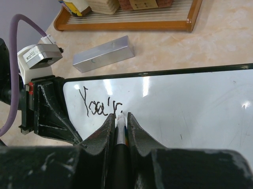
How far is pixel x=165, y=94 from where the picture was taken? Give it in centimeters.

18.7 centimeters

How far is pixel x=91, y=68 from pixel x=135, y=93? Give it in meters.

0.272 meters

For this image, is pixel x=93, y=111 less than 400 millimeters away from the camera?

yes

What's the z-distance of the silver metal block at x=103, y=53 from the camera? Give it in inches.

15.5 inches

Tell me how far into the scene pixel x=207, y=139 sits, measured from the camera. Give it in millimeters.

180 millimeters

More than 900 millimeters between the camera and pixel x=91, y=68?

no

